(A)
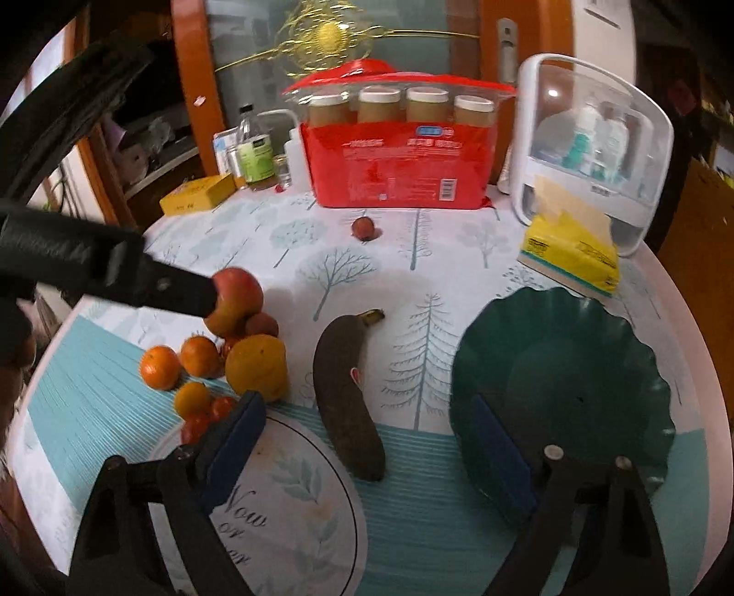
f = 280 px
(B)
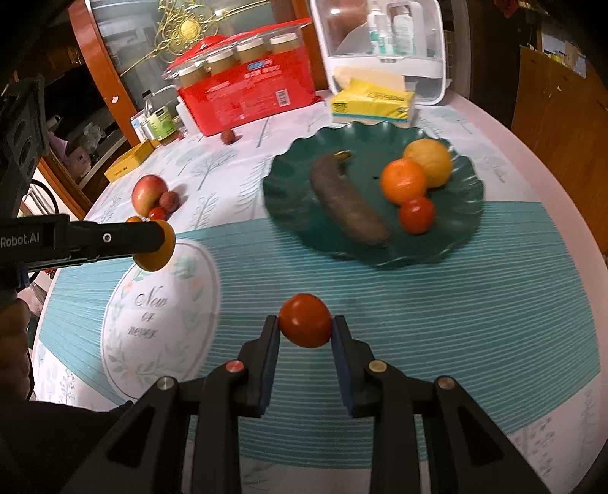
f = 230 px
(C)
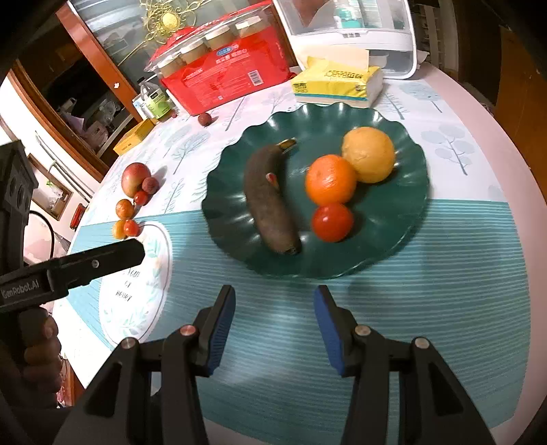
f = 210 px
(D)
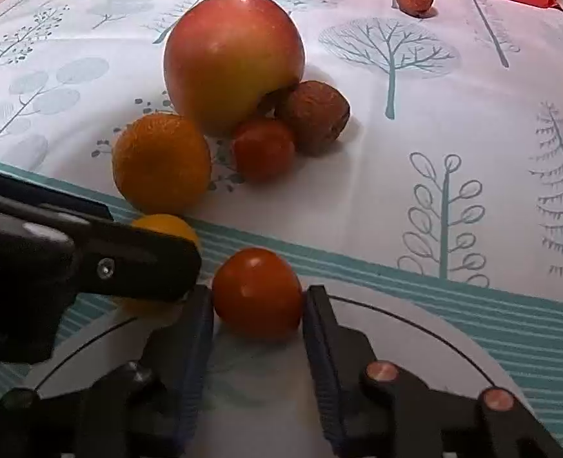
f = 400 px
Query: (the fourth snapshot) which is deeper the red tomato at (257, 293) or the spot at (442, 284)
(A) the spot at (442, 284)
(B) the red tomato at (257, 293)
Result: A
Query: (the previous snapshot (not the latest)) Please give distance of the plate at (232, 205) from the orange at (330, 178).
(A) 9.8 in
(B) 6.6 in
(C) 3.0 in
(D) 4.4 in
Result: D
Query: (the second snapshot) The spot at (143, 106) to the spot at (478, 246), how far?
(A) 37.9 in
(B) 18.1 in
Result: A
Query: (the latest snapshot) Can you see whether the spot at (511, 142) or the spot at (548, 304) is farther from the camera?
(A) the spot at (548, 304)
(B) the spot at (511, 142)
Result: B
